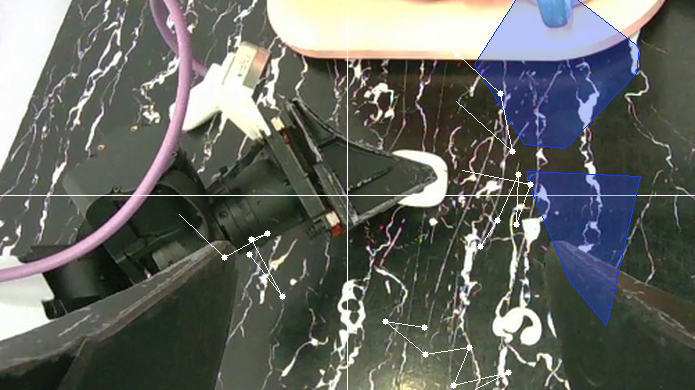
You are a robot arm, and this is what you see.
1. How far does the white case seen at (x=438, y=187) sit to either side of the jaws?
4.1 cm to the right
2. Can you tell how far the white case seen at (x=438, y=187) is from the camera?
45.5 cm
